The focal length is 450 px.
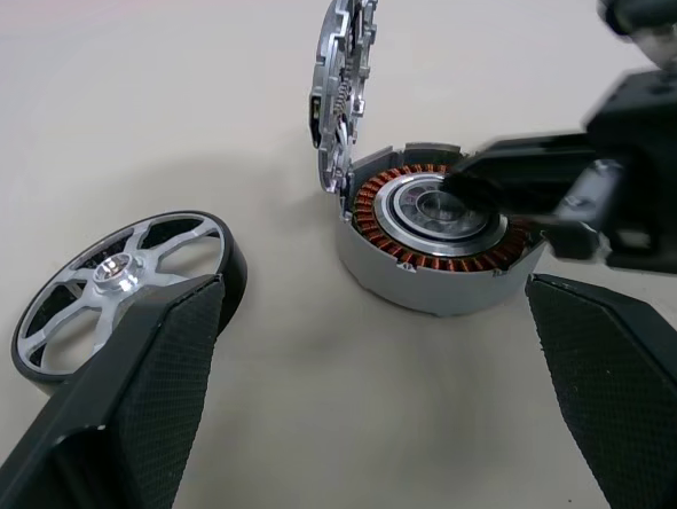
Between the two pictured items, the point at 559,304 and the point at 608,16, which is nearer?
the point at 559,304

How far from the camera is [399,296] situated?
0.600 ft

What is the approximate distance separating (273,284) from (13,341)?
97mm

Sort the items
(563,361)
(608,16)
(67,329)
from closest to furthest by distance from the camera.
(563,361) < (608,16) < (67,329)

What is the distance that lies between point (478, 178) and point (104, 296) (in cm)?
15.5

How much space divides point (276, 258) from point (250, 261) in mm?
12

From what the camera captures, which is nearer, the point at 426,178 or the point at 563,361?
the point at 563,361

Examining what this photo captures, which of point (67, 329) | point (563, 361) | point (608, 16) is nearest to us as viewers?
point (563, 361)

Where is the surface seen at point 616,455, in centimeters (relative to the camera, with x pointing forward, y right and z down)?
(7.1, 4.5, 3.2)

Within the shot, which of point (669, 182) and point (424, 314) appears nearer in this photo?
point (669, 182)

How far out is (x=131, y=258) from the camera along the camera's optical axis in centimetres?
17.8

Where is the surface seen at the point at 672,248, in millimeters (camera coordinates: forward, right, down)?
(142, 107, -2)

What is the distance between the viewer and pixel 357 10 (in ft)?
0.511

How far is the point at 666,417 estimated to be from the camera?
61mm

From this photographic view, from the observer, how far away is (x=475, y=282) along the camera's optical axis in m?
0.171

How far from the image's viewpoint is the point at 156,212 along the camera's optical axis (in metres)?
0.222

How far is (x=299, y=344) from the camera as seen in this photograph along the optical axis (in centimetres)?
16.9

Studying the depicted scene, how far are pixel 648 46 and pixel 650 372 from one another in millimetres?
105

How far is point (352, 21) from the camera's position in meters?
0.152

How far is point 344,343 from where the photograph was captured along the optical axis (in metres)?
0.172

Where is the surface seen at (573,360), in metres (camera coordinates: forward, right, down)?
(0.085, 0.044, 0.020)

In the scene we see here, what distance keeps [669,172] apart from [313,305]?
12.8cm

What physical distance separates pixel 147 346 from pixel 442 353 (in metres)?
0.127
